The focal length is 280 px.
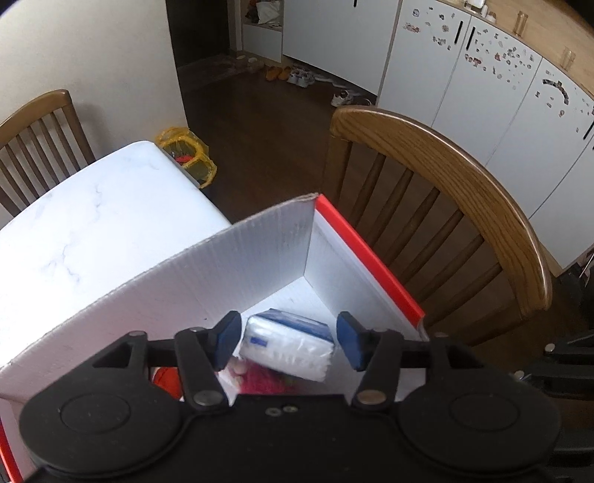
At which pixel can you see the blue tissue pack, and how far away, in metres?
[288,344], 0.144 metres

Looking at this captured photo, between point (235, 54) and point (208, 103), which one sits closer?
point (208, 103)

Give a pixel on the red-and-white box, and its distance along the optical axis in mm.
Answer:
(371, 260), 141 mm

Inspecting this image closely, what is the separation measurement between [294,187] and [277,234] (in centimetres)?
116.0

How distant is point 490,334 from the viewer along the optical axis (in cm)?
33.0

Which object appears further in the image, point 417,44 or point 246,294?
point 417,44

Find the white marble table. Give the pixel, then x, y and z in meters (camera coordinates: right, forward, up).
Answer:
(93, 223), at (-0.244, 0.275, 0.037)

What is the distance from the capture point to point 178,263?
0.442 feet

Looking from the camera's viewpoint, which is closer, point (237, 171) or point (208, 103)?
point (237, 171)

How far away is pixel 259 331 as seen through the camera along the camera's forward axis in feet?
0.481

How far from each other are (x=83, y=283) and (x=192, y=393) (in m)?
0.264

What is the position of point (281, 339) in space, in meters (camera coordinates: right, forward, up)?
(-0.006, 0.145, -0.047)

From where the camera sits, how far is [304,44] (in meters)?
1.659

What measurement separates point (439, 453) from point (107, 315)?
0.522 ft

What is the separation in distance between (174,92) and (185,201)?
0.962m

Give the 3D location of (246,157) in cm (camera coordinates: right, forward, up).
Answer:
(-23.9, 138.9, 50.6)

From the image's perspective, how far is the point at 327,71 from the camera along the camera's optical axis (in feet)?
5.586

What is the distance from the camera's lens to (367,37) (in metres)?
1.271

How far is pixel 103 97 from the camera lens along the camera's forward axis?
28.61 inches

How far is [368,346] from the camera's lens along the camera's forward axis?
0.328ft
